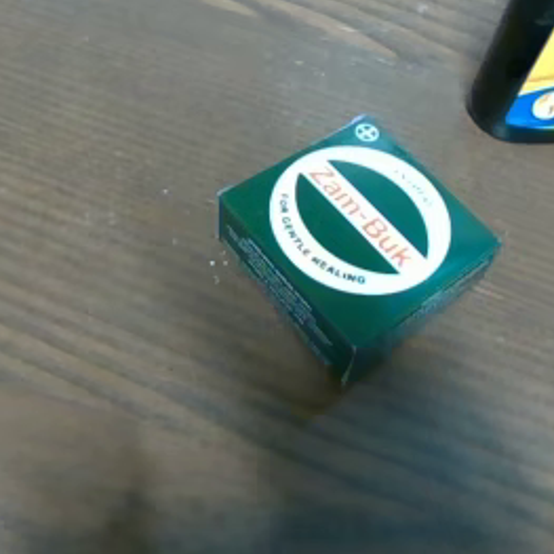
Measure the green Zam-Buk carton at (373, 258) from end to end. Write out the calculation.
Real size ≈ 6.6 cm
Edges: (287, 158), (424, 318)
Apparent size = √((424 - 287)² + (318 - 158)²) = 211 px
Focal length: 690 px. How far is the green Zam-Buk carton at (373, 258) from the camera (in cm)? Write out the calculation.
Distance from the camera = focal length × real size / apparent size = 690 × 6.6 / 211 = 21.6 cm
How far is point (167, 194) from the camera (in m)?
0.238
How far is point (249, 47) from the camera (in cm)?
28.0
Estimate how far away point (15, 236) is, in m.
0.221
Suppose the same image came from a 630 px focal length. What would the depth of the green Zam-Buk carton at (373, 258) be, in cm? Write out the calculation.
Distance from the camera = focal length × real size / apparent size = 630 × 6.6 / 211 = 19.7 cm
